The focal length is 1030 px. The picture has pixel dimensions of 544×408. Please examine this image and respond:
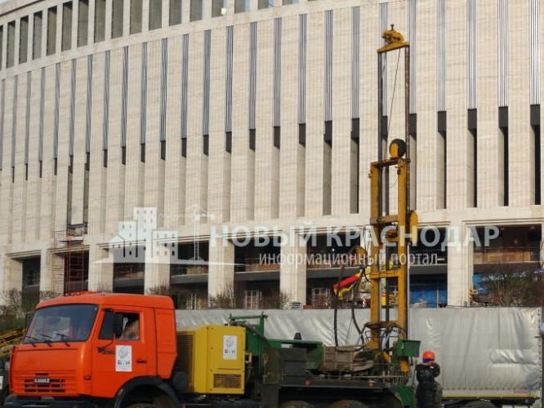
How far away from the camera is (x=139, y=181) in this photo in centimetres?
7693

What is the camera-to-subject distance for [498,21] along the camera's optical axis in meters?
64.7

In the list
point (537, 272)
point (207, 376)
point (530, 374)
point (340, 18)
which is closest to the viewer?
point (207, 376)

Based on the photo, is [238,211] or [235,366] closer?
[235,366]

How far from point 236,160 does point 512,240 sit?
64.9 feet

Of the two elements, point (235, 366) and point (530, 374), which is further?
point (530, 374)

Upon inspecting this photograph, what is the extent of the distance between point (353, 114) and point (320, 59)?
472cm

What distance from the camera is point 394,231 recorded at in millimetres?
23319

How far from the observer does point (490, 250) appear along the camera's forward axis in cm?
6591

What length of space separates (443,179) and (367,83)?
8018mm

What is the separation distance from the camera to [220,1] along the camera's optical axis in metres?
76.6

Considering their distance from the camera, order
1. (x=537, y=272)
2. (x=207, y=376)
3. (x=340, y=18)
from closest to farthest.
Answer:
(x=207, y=376) → (x=537, y=272) → (x=340, y=18)

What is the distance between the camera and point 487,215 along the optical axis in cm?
6375

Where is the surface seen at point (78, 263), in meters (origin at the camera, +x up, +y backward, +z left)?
(-4.63, -79.36, 14.86)

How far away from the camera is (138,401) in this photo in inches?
670

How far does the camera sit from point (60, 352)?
1656 centimetres

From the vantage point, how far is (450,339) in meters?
29.0

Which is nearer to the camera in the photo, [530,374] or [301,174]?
[530,374]

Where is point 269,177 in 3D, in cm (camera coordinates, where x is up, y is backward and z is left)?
(182, -7062, 19)

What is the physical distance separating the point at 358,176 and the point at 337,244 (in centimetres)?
501

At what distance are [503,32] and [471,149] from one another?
300 inches

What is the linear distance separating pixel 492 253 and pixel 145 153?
2679 centimetres

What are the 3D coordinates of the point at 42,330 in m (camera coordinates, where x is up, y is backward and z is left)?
(-2.10, -17.11, 3.82)
